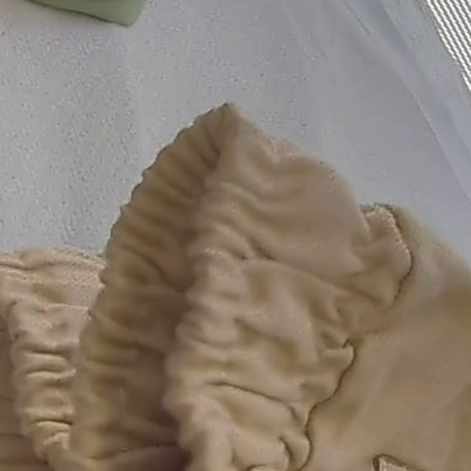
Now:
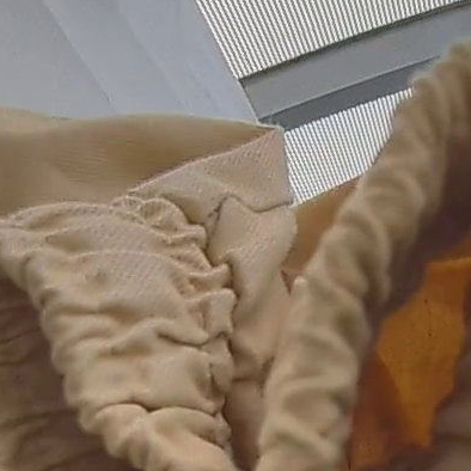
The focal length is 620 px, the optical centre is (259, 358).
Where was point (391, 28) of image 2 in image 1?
out of view
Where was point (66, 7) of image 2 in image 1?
[434, 129]
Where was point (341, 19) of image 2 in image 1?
out of view
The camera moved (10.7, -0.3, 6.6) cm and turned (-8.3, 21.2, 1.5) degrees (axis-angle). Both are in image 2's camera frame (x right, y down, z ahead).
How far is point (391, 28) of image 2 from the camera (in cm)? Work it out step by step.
In image 1: out of view, so can't triangulate
Depth ~ 132.7 cm
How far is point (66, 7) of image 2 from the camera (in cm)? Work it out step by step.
In image 1: (434, 129)
Lens distortion: too large to triangulate
Depth ~ 43.2 cm
